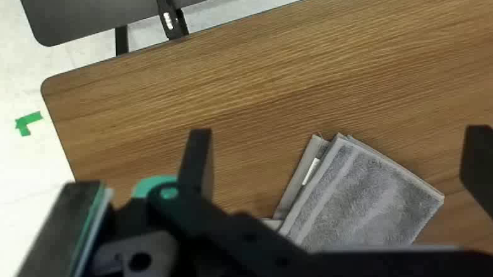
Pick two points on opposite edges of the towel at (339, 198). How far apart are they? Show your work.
Physical size ≈ 19.0 cm
Endpoints: (293, 172), (412, 241)
Size in the image = √((412 - 293)² + (241 - 172)²) = 138 px
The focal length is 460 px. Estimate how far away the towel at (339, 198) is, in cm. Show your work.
Depth = focal length · physical size / size in the image = 460 · 19.0 / 138 = 63.3 cm
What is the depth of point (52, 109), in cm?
57.6
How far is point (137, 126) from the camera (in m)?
0.59
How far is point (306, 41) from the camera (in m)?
0.59
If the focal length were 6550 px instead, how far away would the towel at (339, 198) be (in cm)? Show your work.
Depth = focal length · physical size / size in the image = 6550 · 19.0 / 138 = 901.8 cm
